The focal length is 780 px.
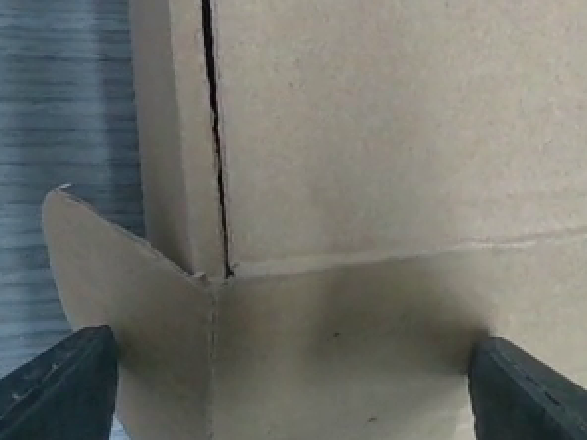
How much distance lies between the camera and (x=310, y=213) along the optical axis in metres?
0.128

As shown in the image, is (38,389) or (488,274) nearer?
(38,389)

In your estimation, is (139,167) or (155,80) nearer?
(155,80)

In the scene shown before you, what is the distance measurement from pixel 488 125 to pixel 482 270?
2.6cm

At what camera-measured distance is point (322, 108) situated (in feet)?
0.422

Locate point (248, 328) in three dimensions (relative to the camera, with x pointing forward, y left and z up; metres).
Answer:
(0.126, 0.007, -0.018)

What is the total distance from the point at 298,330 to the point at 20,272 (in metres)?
0.076

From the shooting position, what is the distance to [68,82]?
0.173 meters

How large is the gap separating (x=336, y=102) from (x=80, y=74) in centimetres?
7.1

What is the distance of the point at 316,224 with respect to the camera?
0.420 ft

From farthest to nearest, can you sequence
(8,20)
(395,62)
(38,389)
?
(8,20) → (395,62) → (38,389)

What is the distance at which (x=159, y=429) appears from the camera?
5.83 inches

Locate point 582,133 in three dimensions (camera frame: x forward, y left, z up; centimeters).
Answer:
(14.8, -5.5, 1.6)

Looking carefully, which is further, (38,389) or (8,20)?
(8,20)

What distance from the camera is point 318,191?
0.421ft

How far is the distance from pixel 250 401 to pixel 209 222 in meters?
0.033

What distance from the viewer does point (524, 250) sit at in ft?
0.470

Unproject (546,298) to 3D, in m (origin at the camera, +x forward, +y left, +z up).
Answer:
(0.149, -0.049, -0.015)

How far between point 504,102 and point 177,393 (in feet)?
0.259

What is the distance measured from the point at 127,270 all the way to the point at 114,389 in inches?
0.94

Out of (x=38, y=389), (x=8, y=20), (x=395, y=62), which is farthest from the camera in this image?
(x=8, y=20)

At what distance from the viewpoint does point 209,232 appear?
0.400 ft

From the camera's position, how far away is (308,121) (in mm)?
128
